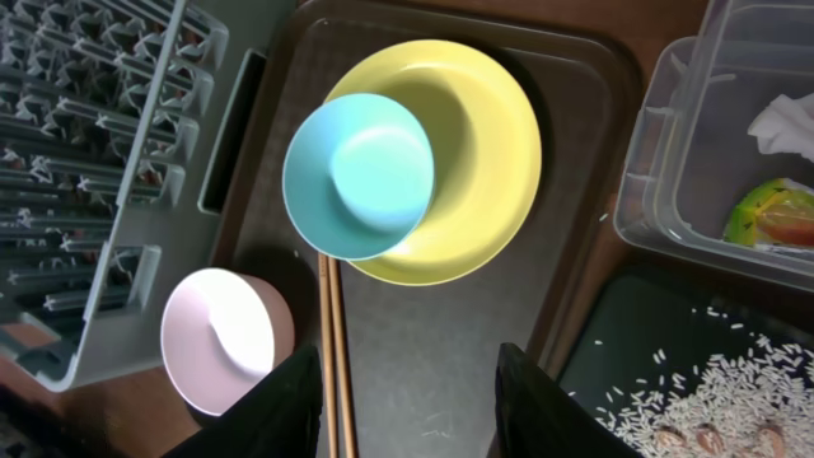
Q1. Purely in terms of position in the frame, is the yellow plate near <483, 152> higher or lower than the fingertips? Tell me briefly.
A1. In the frame, the yellow plate near <483, 152> appears higher than the fingertips.

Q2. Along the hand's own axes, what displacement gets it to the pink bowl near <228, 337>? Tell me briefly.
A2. Move the gripper 16.3cm to the left, 17.9cm down and 23.0cm forward.

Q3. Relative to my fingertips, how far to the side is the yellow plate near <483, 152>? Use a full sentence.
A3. For the fingers to line up with the yellow plate, the hand should shift 5.9cm to the right.

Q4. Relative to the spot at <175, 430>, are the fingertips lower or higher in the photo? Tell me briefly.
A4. In the photo, the fingertips appear higher than the spot at <175, 430>.

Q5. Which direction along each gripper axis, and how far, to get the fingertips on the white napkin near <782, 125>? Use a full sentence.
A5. Reaching the white napkin means the fingers travel 21.2cm to the right, 2.8cm up and 16.2cm forward.

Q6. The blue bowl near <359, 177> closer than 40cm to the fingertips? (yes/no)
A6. yes

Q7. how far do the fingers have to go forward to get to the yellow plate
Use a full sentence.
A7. The fingertips would come level with the yellow plate after a forward move of 23.3cm.

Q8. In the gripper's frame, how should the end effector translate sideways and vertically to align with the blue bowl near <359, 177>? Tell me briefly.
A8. Move the gripper 3.8cm to the left and 3.3cm down.

